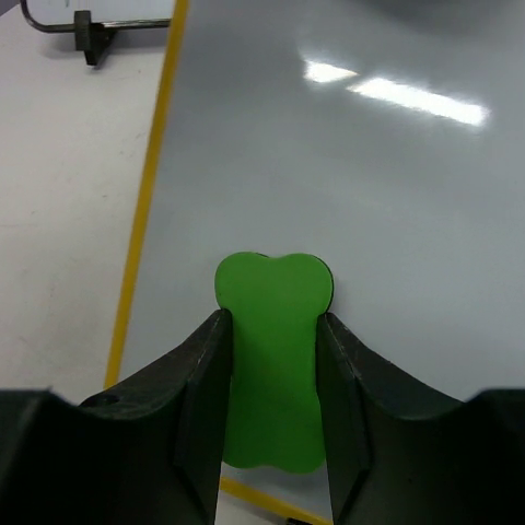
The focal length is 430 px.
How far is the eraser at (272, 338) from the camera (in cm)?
13.5
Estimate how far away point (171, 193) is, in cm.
16.3
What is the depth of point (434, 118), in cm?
12.8
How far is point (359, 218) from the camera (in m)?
0.137
